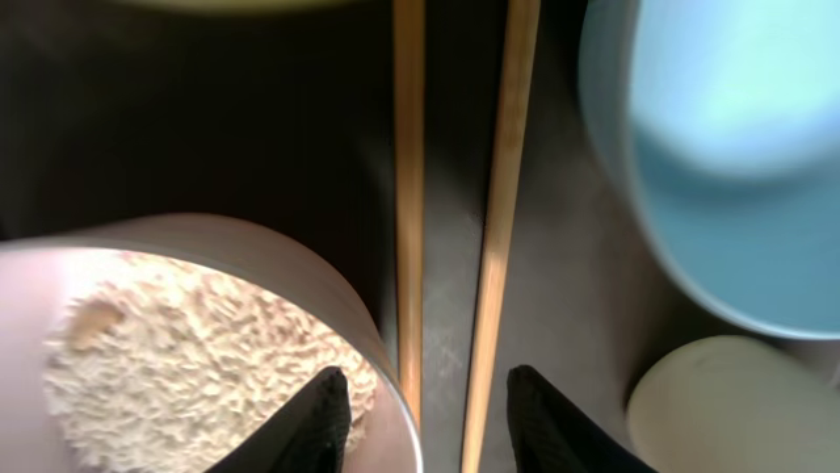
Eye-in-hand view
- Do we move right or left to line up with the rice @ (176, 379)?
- left
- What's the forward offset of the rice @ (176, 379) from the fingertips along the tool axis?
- 2.1 centimeters
